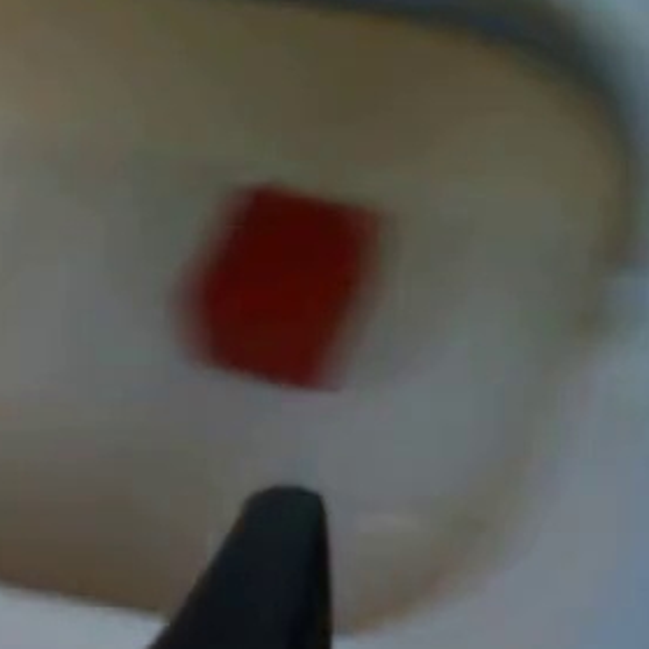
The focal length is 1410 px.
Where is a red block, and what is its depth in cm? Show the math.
Position in the image: (277, 287)
Edges: (248, 372), (306, 198)
Size in pixels = √((306 − 248)² + (372 − 198)²) = 183 px
Real size ≈ 6.3 cm
Depth = focal length × real size ÷ size in pixels = 1410 × 6.3 ÷ 183 = 48.5 cm
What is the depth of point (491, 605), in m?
0.328
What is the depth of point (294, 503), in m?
0.111
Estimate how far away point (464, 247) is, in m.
0.510
